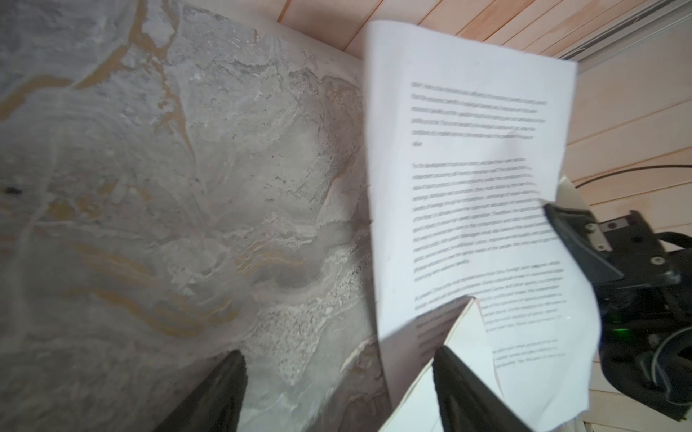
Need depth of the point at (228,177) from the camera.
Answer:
0.115 m.
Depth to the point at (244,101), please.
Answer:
0.131 m.
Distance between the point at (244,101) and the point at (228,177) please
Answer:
0.044 m.
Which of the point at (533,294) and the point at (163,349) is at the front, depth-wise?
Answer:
The point at (163,349).
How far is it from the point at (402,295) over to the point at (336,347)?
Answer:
0.049 m.
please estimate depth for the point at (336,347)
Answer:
0.134 m.
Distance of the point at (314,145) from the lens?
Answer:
0.158 m.
